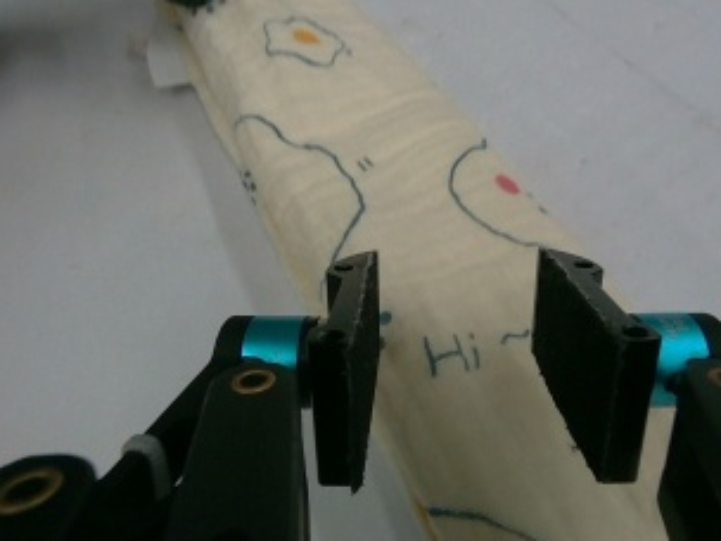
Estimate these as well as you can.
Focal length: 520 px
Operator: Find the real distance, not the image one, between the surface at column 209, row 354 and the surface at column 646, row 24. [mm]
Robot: Approximately 202 mm
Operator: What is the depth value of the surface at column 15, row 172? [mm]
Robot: Approximately 244 mm
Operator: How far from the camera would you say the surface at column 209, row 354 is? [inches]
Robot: Approximately 6.5 in
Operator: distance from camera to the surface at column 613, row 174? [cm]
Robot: Approximately 16.1 cm
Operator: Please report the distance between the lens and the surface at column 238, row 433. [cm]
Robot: Approximately 5.7 cm
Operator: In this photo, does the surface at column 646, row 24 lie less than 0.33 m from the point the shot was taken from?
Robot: Yes
